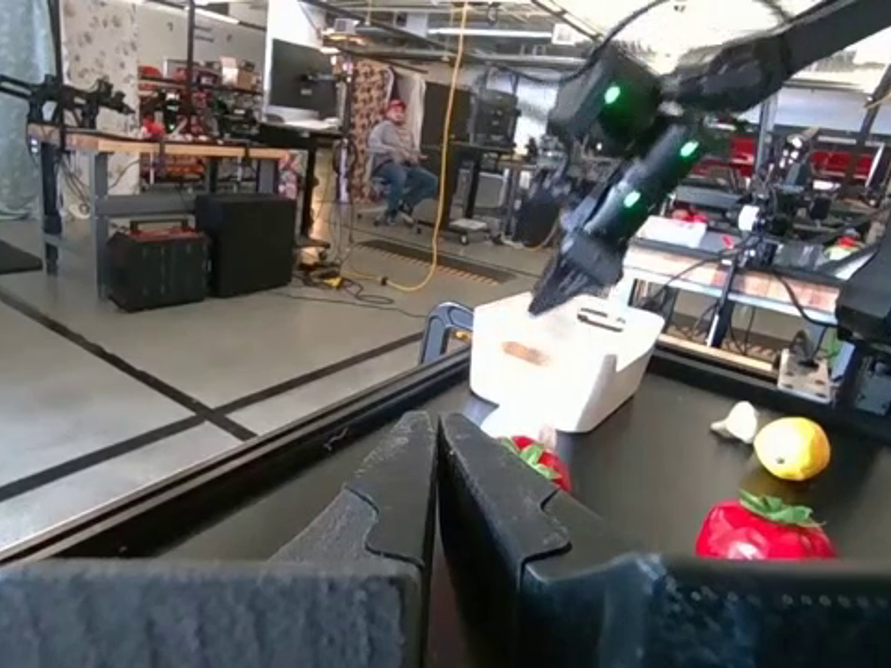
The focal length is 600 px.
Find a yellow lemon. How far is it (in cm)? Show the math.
Pixel: (791, 438)
Endpoints: (791, 418), (791, 479)
Size in the image = 479 − 418 = 61 px
True size ≈ 5.1 cm
Distance = focal length × true size / size in the image = 600 × 5.1 / 61 = 50.2 cm
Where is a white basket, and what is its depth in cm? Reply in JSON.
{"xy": [559, 362], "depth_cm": 52.7}
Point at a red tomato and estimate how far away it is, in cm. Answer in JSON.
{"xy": [758, 527], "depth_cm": 32.6}
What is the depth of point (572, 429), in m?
0.535
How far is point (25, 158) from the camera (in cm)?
428.7
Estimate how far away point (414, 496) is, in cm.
7.3
